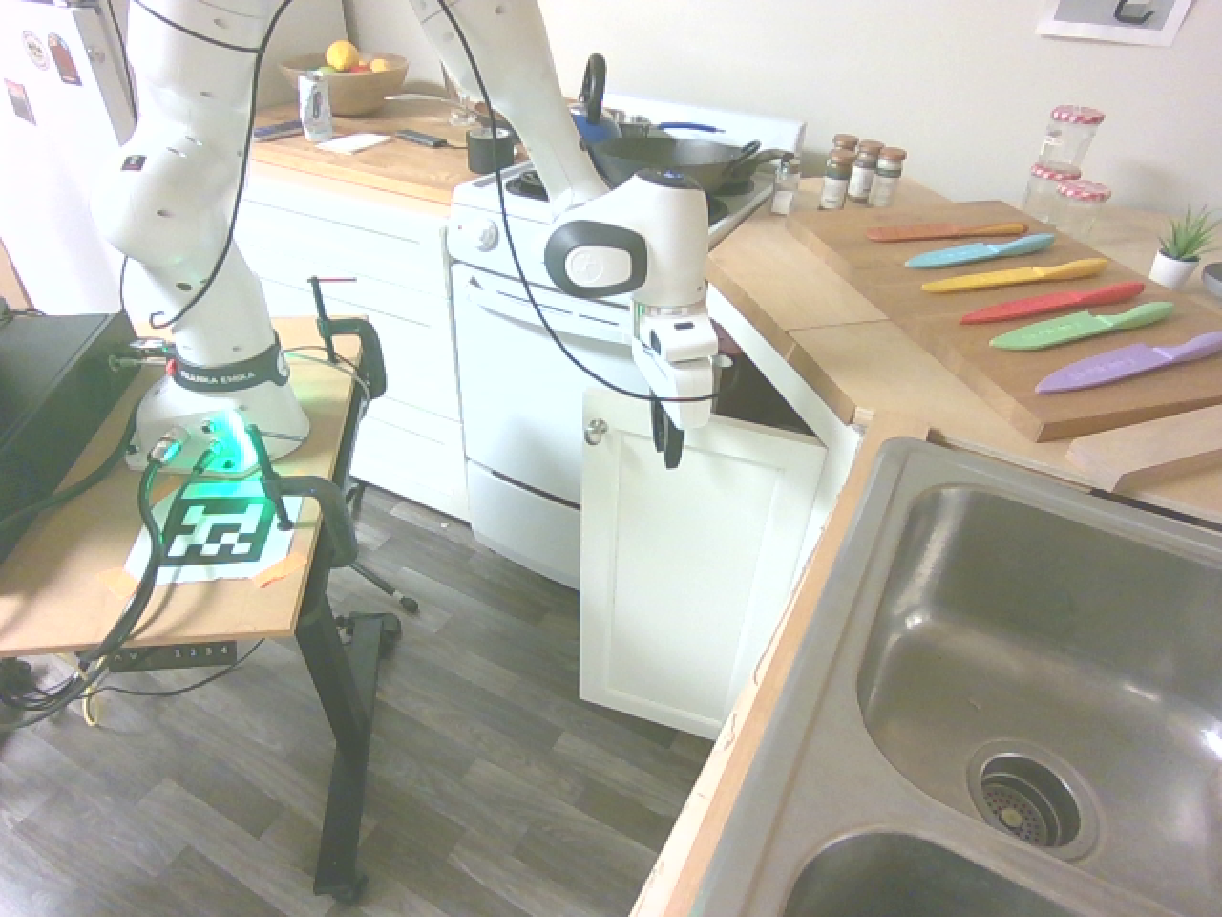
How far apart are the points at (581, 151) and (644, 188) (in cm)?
12.6
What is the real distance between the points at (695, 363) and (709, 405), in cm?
5.0
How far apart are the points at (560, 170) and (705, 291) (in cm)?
21.3
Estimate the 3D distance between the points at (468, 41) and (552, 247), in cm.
20.0
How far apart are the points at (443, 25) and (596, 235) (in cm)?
22.8
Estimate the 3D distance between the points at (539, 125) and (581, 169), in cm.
6.7
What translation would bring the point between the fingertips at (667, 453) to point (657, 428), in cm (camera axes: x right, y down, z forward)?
-1.2, -3.2, -0.1
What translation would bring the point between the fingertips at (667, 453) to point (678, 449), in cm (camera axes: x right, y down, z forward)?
1.1, -0.4, -3.7
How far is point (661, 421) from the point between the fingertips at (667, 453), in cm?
4.2
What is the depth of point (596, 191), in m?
0.85
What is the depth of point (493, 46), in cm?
67.0
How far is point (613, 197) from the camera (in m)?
0.78
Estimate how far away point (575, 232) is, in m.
0.77
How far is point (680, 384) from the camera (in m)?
0.81
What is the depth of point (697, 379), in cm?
80.9
